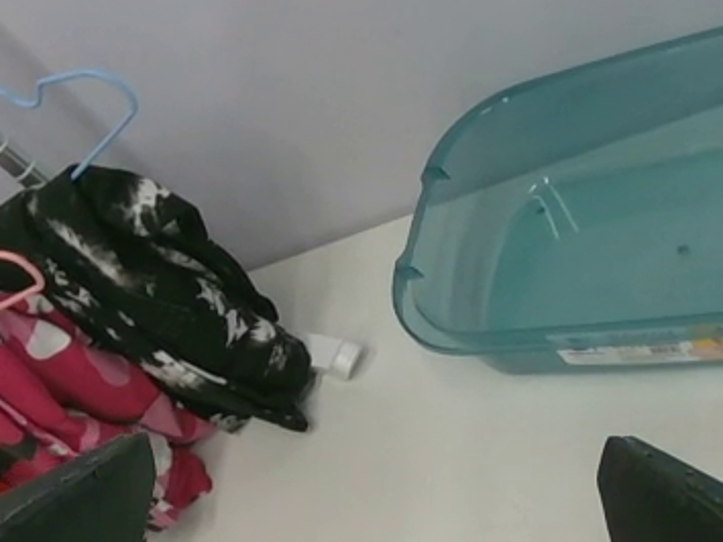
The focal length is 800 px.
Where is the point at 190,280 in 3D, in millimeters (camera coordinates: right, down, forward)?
(-128, 10, 608)

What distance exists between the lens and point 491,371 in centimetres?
60.7

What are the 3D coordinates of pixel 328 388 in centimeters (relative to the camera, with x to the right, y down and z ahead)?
(-2.8, 10.4, 68.6)

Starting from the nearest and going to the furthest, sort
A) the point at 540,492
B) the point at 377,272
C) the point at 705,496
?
the point at 705,496 < the point at 540,492 < the point at 377,272

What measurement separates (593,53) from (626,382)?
0.264 metres

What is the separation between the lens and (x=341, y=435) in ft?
2.120

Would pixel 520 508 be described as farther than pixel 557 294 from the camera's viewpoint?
No

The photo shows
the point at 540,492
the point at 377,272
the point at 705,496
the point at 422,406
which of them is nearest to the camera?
the point at 705,496

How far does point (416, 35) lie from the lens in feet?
2.099

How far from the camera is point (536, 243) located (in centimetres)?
66.6

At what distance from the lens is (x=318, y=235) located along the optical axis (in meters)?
0.816

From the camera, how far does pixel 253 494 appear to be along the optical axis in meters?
0.655

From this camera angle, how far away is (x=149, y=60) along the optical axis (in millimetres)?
676

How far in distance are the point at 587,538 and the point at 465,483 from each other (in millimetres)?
100

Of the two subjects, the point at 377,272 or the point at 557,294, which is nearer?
the point at 557,294

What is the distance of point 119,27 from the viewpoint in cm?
65.5

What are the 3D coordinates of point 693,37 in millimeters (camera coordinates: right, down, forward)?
(246, -170, 605)

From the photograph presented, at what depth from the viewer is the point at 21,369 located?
55.1cm

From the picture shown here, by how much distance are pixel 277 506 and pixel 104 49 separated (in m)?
0.395

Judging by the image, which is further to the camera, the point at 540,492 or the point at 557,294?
the point at 557,294

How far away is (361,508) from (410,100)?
1.101 feet

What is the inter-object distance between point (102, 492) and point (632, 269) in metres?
0.536

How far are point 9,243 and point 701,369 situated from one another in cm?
48.3
